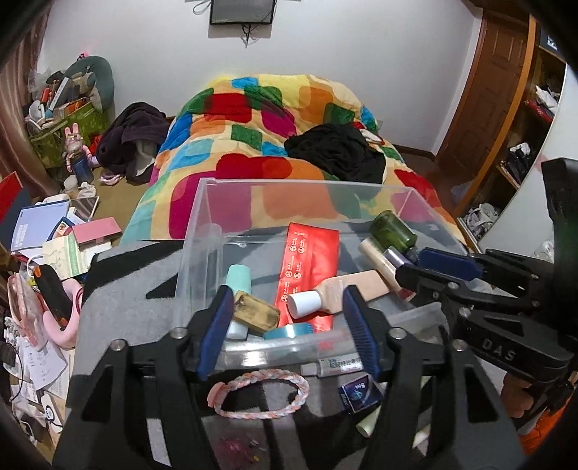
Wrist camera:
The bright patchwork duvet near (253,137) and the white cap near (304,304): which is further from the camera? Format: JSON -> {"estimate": "bright patchwork duvet"}
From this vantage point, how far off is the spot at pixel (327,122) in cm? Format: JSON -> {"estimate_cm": 75.9}
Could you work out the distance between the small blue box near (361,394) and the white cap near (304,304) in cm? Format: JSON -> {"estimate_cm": 9.1}
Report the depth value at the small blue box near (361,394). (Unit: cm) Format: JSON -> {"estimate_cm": 13.4}
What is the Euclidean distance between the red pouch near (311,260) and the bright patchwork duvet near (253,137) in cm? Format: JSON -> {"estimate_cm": 51.8}
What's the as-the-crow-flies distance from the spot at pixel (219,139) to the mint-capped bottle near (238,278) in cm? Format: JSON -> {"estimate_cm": 48.0}
